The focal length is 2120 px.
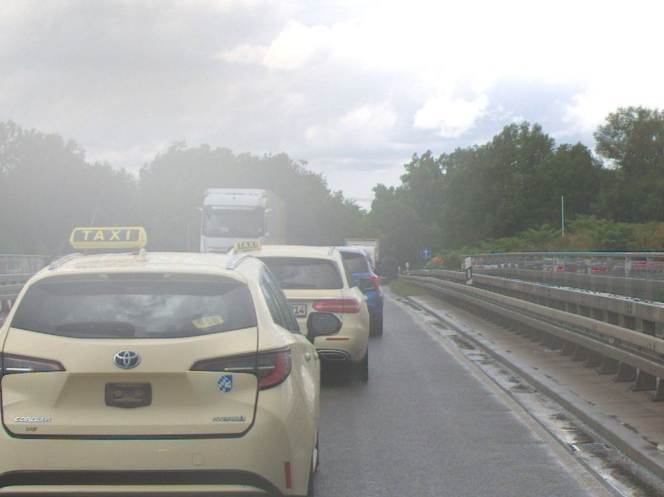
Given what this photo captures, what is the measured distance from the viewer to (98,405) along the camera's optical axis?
32.9 feet

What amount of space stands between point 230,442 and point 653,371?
1161cm

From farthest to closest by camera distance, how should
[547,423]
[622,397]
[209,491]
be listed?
[622,397], [547,423], [209,491]

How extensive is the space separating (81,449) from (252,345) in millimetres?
943

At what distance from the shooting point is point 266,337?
1019 cm

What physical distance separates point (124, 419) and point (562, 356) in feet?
54.9

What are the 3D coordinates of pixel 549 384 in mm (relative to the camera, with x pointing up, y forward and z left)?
(-1429, 22379, -2293)

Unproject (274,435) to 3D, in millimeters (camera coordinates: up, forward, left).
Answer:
(-874, 9980, 272)

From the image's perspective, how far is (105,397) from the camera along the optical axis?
996cm

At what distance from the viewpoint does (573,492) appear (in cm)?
1293

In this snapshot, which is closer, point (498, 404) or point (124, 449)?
point (124, 449)

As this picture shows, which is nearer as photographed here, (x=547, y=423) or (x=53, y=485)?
(x=53, y=485)

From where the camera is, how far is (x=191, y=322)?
39.1 feet

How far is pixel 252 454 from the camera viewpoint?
9.96 m

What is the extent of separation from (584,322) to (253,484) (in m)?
13.9

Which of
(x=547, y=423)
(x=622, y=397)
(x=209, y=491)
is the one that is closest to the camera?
(x=209, y=491)

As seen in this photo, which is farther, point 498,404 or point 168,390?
point 498,404

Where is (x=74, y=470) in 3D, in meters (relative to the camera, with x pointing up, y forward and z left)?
(-1.03, 9.93, 1.20)

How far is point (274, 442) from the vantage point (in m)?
9.97

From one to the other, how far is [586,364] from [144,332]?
1459cm

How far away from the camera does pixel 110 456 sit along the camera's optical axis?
9.89m

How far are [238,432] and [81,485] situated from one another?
78 cm

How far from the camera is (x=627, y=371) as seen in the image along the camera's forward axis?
73.4ft
